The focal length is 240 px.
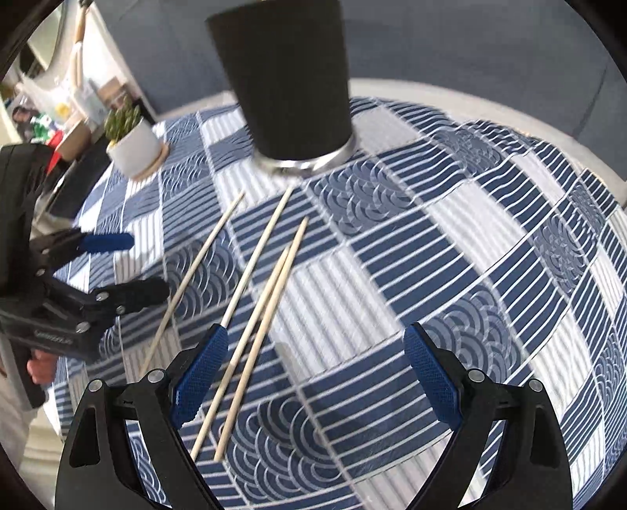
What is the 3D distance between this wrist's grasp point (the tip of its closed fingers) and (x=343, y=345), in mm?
27

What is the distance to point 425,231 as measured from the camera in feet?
0.556

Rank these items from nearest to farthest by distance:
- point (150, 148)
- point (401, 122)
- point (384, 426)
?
point (384, 426)
point (401, 122)
point (150, 148)

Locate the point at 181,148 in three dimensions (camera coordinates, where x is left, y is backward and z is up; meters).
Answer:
(0.194, -0.290, 0.166)

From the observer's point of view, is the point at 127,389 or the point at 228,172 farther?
the point at 228,172

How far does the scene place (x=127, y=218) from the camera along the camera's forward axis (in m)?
0.242

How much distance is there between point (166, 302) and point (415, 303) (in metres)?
0.195

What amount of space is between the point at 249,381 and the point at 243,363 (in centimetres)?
1.2

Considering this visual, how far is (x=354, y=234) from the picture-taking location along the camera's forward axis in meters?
0.178

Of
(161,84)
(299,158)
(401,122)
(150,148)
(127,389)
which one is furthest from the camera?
(161,84)

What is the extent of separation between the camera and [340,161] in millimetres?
215

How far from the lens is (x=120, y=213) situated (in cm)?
25.3

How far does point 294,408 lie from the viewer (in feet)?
0.422

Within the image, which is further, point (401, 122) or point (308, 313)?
point (401, 122)

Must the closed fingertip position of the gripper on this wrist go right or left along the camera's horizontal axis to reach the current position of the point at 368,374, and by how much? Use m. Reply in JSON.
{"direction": "right", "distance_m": 0.033}

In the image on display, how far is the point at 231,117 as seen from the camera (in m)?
0.302

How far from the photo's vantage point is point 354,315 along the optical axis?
0.494ft

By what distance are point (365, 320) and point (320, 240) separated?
68 millimetres

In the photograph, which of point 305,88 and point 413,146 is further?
point 413,146

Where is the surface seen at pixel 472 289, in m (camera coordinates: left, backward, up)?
(-0.113, -0.143, -0.020)

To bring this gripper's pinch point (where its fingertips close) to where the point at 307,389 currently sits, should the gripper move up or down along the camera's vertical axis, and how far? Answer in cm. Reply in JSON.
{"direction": "down", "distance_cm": 4.2}

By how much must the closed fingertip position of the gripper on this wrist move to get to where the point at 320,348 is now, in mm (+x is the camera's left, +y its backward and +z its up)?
(-4, -15, -18)

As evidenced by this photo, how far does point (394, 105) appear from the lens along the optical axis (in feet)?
0.828

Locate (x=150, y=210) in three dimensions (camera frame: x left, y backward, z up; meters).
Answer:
(0.194, -0.237, 0.061)

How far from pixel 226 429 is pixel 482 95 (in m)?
0.508

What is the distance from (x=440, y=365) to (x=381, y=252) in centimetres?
10.3

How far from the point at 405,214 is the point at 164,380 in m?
0.187
